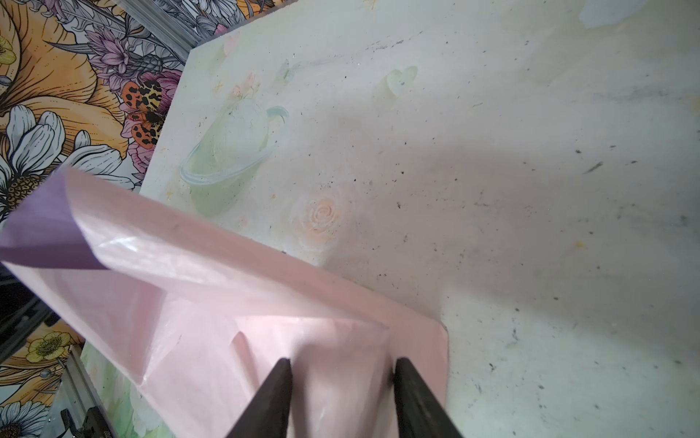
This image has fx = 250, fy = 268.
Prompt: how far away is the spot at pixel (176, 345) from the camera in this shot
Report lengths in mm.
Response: 133 mm

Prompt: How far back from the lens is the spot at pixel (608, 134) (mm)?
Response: 165 mm

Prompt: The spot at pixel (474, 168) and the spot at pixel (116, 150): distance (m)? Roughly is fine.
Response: 0.74 m

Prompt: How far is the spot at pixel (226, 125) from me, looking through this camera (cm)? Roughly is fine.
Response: 43 cm

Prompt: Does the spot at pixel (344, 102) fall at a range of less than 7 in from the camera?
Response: No

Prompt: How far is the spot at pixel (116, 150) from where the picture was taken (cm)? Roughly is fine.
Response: 56 cm

